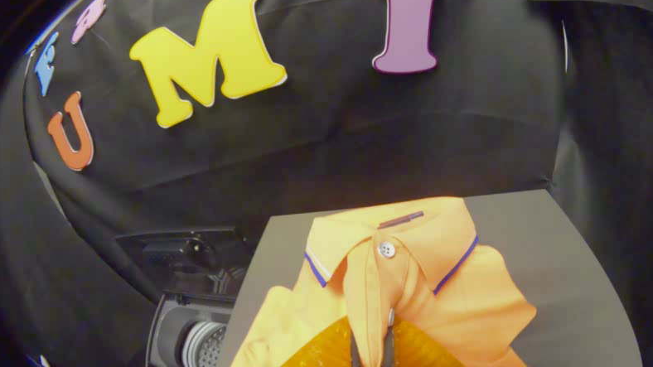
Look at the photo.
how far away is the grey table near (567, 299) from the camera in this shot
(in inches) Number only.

4.7

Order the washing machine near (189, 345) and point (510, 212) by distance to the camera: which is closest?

point (510, 212)

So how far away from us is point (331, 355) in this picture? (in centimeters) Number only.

8.7

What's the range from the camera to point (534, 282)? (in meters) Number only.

0.149

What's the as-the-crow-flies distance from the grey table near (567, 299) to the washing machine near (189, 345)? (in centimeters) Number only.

70.2

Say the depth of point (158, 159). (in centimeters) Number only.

65.5

